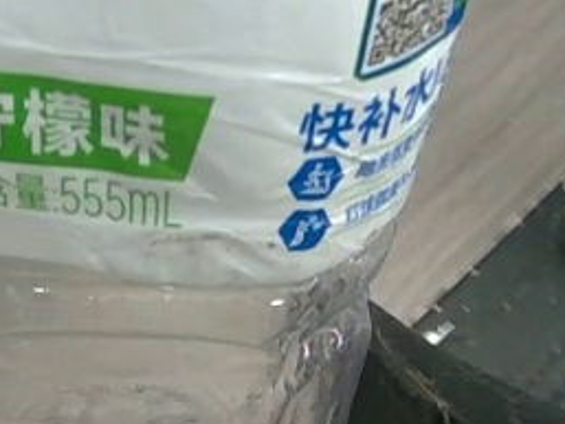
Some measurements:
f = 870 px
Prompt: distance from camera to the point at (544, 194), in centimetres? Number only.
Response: 37.6

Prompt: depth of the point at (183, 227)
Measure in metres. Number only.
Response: 0.080

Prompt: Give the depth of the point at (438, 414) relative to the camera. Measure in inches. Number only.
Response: 3.6

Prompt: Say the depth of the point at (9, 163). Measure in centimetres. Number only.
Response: 7.4

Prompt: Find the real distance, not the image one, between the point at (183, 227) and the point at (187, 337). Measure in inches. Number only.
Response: 0.7

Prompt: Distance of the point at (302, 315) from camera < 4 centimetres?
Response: No.

